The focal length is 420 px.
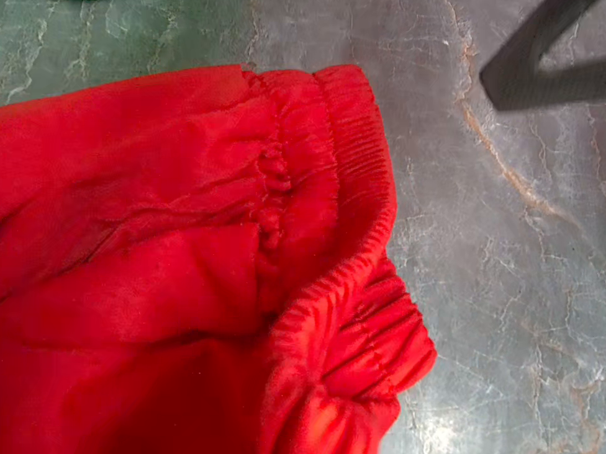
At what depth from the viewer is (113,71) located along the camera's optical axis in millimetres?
210

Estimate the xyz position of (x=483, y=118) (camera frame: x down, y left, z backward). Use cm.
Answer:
(-5.6, -10.0, -23.6)

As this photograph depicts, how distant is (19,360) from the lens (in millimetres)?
120

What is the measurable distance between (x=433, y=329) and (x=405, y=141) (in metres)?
0.093

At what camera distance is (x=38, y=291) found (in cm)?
12.8

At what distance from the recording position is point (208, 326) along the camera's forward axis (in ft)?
0.455

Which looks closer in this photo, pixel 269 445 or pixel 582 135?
pixel 269 445

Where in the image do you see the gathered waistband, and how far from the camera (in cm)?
(348,169), 14.2 cm

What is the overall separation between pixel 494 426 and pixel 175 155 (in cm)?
15.6

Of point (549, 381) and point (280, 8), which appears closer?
point (549, 381)

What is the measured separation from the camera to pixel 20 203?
0.458 ft

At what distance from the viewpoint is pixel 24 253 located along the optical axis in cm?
13.9

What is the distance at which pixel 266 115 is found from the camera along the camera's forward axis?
15.2cm

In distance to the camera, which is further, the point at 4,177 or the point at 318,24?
the point at 318,24

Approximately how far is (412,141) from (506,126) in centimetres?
6.0

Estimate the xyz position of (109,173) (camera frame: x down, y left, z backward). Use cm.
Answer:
(-1.7, 6.7, -14.5)

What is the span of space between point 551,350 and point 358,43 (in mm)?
180

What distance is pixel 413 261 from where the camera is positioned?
192 mm
